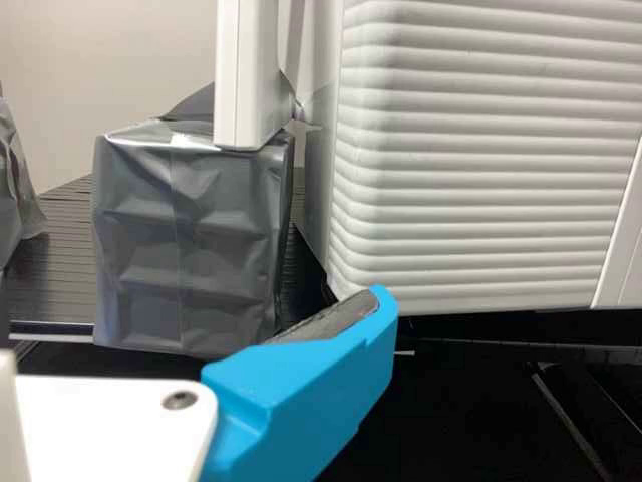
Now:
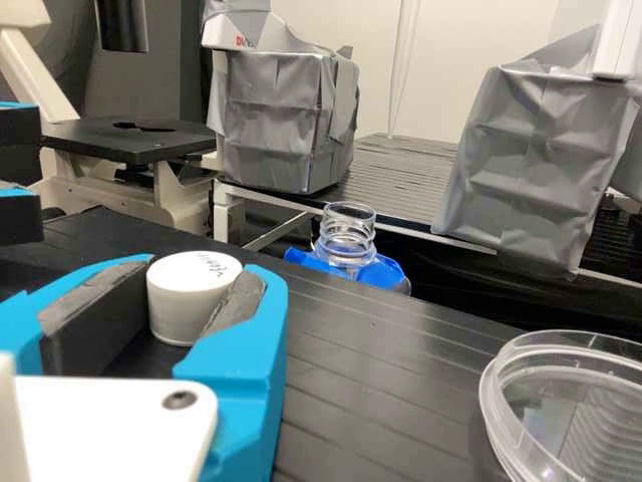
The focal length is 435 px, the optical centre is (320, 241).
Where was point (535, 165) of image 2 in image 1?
[190, 253]
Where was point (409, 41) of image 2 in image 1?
[136, 54]
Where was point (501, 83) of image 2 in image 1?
[115, 158]
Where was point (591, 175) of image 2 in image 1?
[253, 259]
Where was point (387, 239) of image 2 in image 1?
[60, 352]
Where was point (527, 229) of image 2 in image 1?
[206, 327]
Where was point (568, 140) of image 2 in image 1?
[216, 221]
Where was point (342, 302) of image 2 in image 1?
out of view
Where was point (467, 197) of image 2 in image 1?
[125, 300]
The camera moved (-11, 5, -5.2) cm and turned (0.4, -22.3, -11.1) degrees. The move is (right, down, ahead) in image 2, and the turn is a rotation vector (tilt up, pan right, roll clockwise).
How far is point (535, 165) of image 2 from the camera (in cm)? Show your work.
Match in image 1: (190, 253)
Lens distortion: small
Without the rotation = (190, 253) rotated by (-0.4, 22.3, 11.1) degrees = (362, 247)
Shift in x = 362 − 535 = -173 px
Pixels from centre = 362 − 320 = 42 px
Depth = (focal length × move right − pixels from centre × move ahead) / shift = (435 × (-11) − 42 × (-5.2)) / (-173) = (-4785 − (-218.4)) / (-173) = -4566.6 / (-173) = 26.4 cm
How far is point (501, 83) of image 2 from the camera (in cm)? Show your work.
Match in image 1: (115, 158)
Lens distortion: small
Without the rotation = (115, 158) rotated by (-0.4, 22.3, 11.1) degrees = (314, 149)
Shift in x = 314 − 501 = -187 px
Pixels from centre = 314 − 320 = -6 px
Depth = (focal length × move right − pixels from centre × move ahead) / shift = (435 × (-11) − (-6) × (-5.2)) / (-187) = (-4785 − 31.2) / (-187) = -4816.2 / (-187) = 25.8 cm
